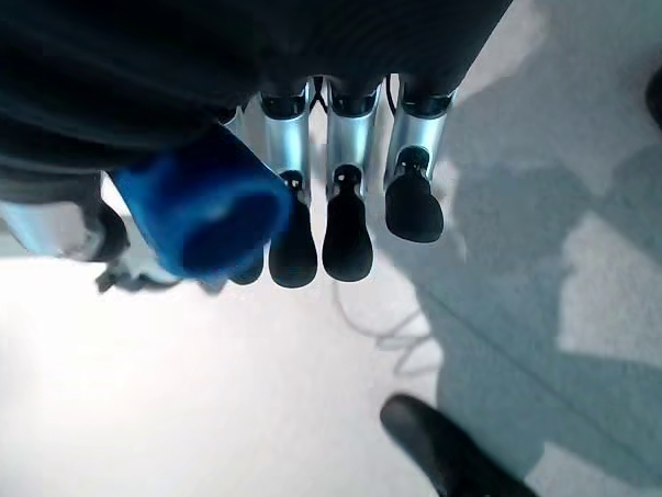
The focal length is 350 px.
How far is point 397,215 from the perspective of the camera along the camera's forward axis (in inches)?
4.33

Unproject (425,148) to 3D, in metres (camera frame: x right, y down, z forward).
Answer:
(0.032, -0.034, 0.123)

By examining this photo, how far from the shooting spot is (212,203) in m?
0.07

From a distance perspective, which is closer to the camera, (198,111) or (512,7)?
(198,111)

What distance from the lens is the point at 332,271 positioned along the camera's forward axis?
112 mm

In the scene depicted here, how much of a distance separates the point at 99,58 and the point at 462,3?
5.8cm

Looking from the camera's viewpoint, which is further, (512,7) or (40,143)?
(512,7)

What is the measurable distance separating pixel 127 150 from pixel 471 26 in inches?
2.65

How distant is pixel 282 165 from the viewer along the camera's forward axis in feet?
0.42

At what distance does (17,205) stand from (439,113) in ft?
0.41

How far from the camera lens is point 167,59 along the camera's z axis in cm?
5.1

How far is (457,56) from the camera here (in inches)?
2.96

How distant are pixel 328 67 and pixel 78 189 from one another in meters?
0.07

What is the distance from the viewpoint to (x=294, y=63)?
2.41 inches

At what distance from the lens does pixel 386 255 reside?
0.40 m

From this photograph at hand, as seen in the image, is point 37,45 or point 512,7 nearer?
point 37,45

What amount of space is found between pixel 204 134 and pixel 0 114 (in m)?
0.03

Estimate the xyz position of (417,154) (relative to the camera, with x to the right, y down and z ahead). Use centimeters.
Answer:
(2.9, -3.2, 12.2)

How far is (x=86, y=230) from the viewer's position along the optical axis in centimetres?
11.2

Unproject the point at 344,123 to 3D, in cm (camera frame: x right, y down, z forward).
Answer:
(0.4, -4.2, 11.9)

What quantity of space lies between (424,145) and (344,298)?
0.32 m
